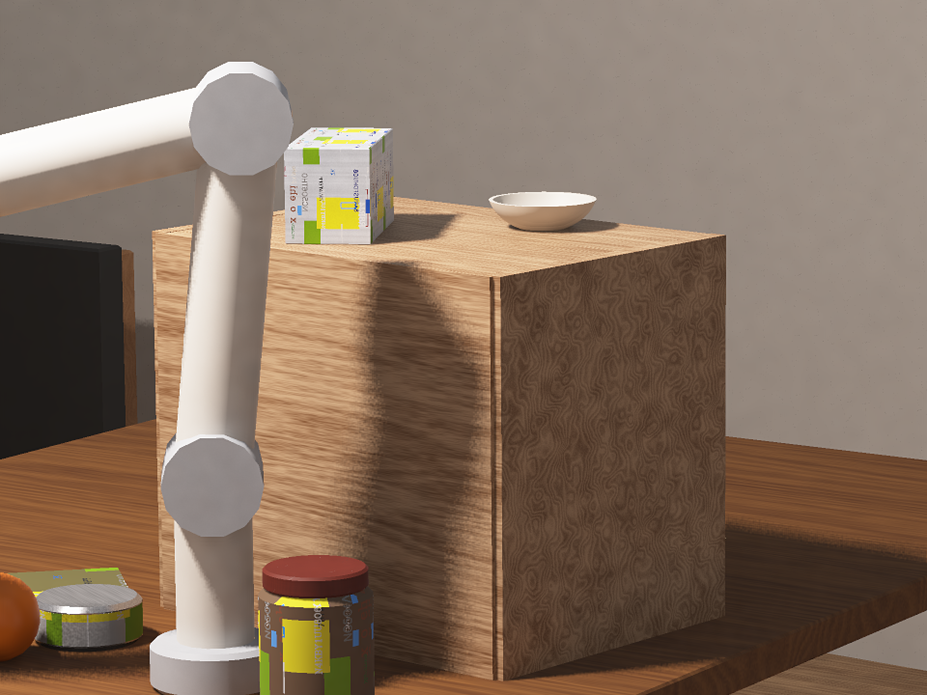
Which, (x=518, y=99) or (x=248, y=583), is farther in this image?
(x=518, y=99)

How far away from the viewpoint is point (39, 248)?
5.79 meters

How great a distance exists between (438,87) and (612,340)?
10.188ft

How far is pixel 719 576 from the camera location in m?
3.23

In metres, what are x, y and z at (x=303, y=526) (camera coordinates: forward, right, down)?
(3.157, -0.123, 0.138)

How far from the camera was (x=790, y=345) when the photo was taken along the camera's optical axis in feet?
19.16

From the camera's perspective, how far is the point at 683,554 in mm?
3188

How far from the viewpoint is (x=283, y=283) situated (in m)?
3.14

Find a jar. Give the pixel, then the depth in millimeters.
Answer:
(316,626), 2866 millimeters

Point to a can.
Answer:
[89,618]

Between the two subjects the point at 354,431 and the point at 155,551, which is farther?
the point at 155,551

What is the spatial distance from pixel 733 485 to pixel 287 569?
91.3 cm

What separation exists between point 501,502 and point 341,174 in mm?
301

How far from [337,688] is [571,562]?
280 mm

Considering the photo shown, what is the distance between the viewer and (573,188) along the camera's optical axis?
604.1 cm

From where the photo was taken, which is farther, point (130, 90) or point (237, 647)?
point (130, 90)

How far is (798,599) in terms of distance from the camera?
3.29 m

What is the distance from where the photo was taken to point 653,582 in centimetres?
316.4

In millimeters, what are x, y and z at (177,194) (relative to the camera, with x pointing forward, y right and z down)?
(6537, -455, -243)
